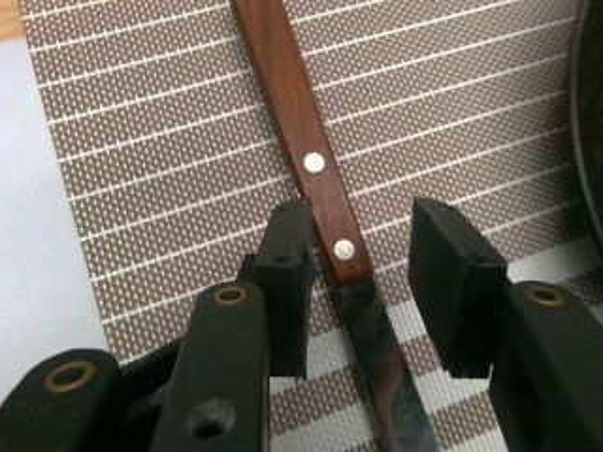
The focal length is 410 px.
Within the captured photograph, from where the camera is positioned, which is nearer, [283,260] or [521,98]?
[283,260]

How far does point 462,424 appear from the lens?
12.2cm

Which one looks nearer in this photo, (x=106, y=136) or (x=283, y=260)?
(x=283, y=260)

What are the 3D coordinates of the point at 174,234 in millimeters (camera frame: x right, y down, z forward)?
(-39, 3, 127)

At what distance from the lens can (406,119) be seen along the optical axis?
136 millimetres

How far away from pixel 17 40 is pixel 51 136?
35 mm

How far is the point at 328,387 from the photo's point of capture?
0.12m

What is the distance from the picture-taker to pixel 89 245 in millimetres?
126

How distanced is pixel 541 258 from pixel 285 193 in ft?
0.28

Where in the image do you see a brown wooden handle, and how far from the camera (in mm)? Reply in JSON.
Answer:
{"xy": [298, 142], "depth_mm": 124}

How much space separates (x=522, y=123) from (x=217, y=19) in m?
0.11

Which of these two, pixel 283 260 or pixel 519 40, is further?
pixel 519 40

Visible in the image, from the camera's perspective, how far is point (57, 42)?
13.6 cm

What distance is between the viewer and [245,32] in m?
0.13

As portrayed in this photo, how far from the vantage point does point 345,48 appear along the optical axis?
14.0cm

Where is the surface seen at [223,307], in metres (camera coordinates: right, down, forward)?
(-0.013, 0.014, 0.068)

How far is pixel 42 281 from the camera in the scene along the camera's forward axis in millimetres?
124
